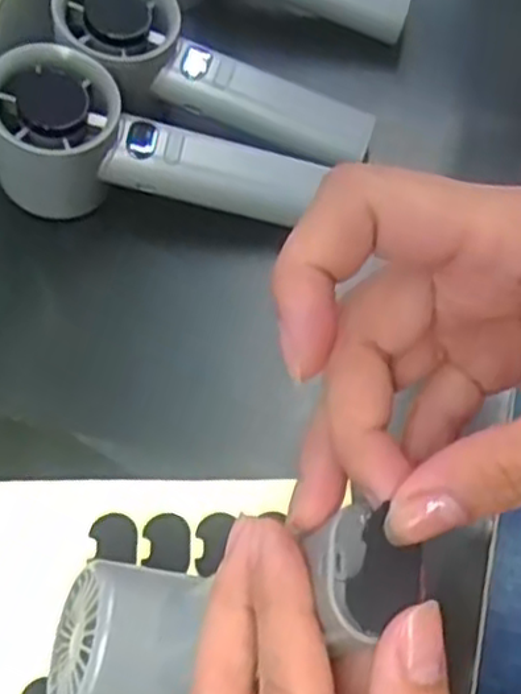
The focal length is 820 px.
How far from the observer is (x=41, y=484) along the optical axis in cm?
35.0

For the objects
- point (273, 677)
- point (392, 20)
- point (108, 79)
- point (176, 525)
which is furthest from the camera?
point (392, 20)

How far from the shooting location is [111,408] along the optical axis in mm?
368

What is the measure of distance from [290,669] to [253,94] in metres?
0.304

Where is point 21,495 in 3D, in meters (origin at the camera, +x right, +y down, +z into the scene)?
(-0.100, 0.063, 0.349)

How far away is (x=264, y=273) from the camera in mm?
403

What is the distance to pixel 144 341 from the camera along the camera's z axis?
0.386 metres

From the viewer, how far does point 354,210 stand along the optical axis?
0.557 ft

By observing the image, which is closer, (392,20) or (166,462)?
(166,462)

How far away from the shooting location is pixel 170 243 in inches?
16.09

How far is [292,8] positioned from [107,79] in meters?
0.127

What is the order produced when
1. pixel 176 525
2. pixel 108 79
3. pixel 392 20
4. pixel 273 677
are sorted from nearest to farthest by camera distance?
pixel 273 677
pixel 176 525
pixel 108 79
pixel 392 20

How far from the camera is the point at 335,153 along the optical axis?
0.415 m

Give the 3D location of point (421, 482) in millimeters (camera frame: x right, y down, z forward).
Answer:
(36, 30, 178)

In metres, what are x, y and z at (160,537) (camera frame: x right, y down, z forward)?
(-0.041, 0.079, 0.339)

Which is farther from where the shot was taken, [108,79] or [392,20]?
[392,20]

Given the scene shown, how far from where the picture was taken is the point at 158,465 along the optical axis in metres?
0.354

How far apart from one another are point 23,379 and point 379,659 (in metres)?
0.247

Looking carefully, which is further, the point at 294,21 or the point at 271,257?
the point at 294,21

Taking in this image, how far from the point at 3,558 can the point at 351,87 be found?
0.309 meters

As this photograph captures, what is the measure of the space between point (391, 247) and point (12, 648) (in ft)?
0.777

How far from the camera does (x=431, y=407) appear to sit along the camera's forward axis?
8.39 inches

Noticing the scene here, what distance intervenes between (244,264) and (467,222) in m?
0.244
